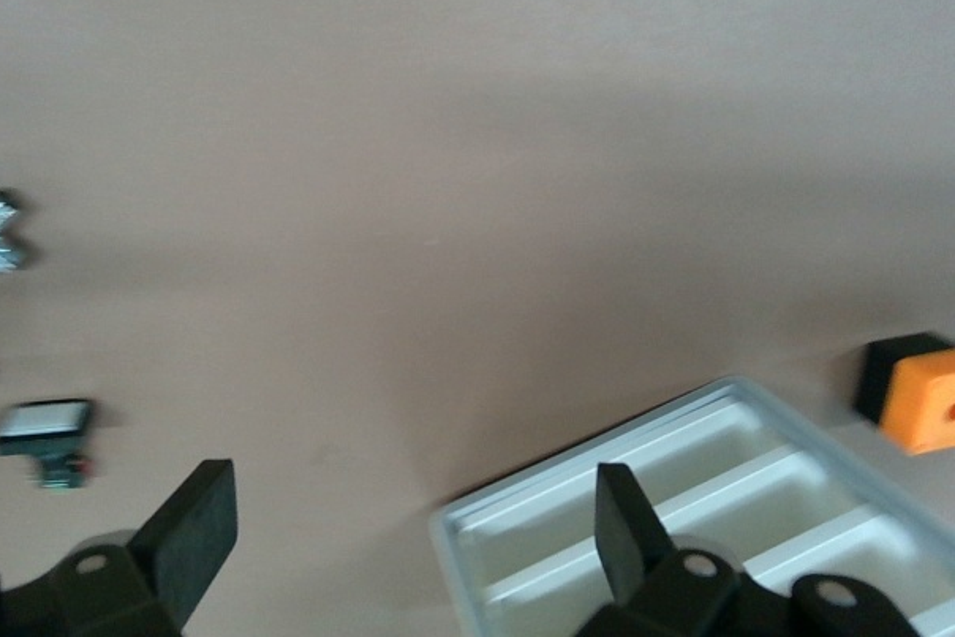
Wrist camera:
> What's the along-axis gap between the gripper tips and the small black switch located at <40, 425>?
0.209 m
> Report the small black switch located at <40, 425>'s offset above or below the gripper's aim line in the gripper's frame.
0.057 m down
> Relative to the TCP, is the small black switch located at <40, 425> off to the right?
No
